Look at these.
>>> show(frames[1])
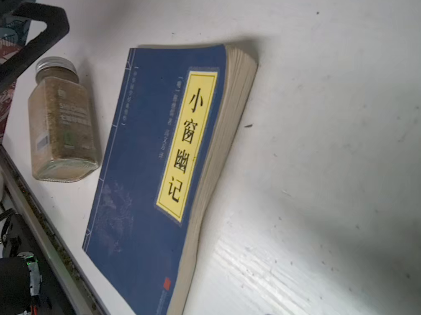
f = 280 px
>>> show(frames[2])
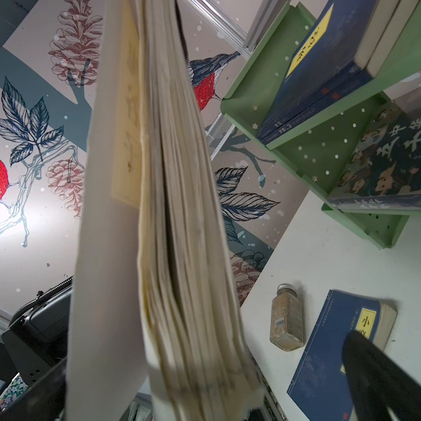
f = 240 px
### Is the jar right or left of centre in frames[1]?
left

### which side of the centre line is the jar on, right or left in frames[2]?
right

